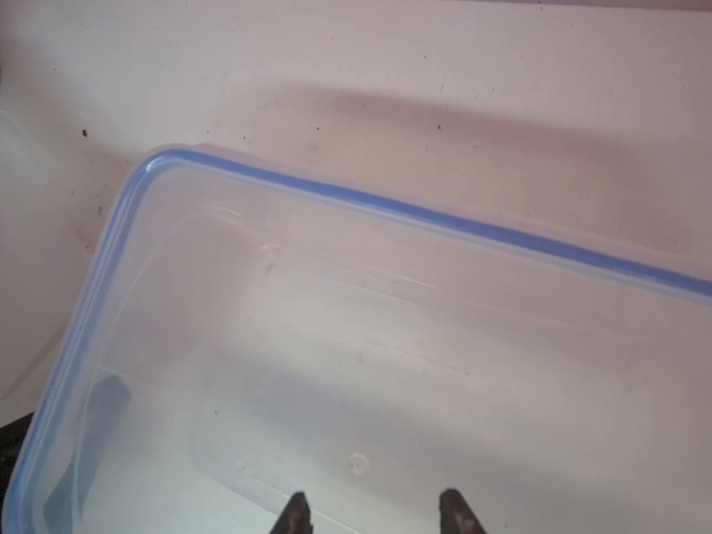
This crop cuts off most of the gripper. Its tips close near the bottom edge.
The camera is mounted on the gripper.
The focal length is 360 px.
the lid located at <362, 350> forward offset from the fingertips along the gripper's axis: 10.3 cm
